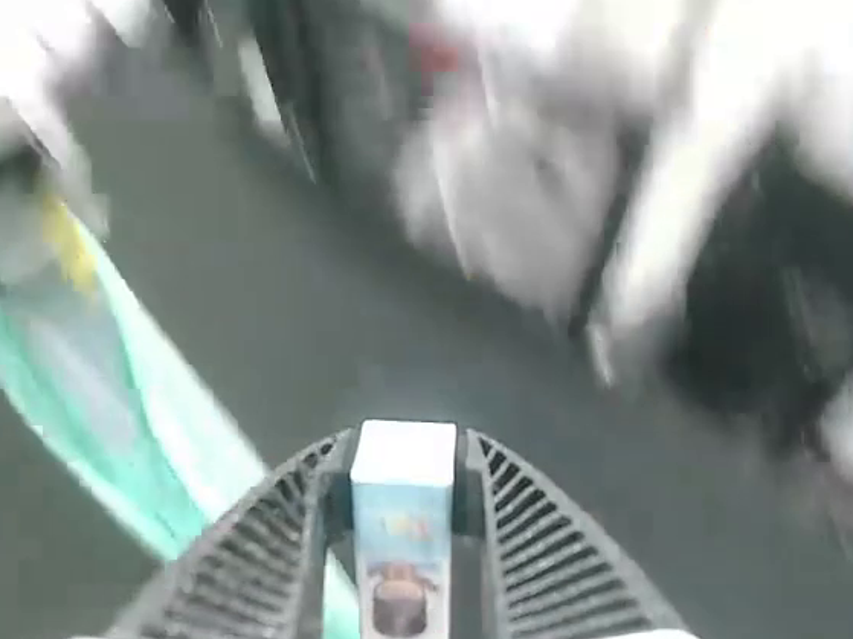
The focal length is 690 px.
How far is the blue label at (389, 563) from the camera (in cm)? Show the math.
Actual size ~ 1.7 cm
Edge pixels: (356, 562), (450, 565)
Apparent size = sqrt((450 - 356)**2 + (565 - 562)**2) = 94 px
Distance = focal length * actual size / apparent size = 690 * 1.7 / 94 = 12.5 cm
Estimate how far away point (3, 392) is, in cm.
36.2
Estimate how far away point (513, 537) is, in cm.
9.9
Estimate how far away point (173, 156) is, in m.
0.53
